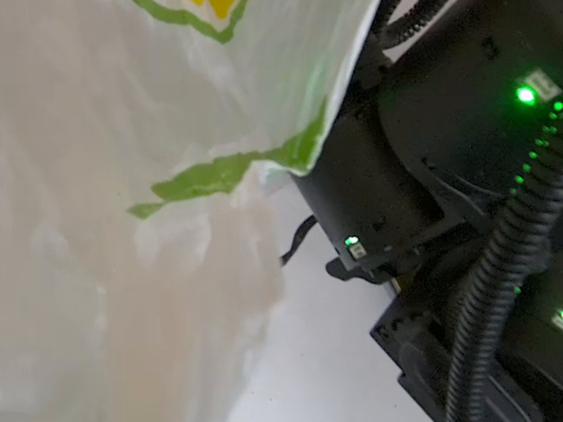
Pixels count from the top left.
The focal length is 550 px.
1. Let me check the distance from the point at column 430, row 216 to the point at column 462, row 212. [millimetres] Roughly is fine. Just the number.
11
2. depth from camera for the point at column 413, row 359
[millimetres] Roughly is fine. Just the number.
203
3. The point at column 413, row 359 and the point at column 540, row 355: distance, in millimetres? Roughly is fine. Just the number.
35
4. The point at column 430, row 216 is how far from the camera, in millimetres? Roughly is fine. Just the number.
190
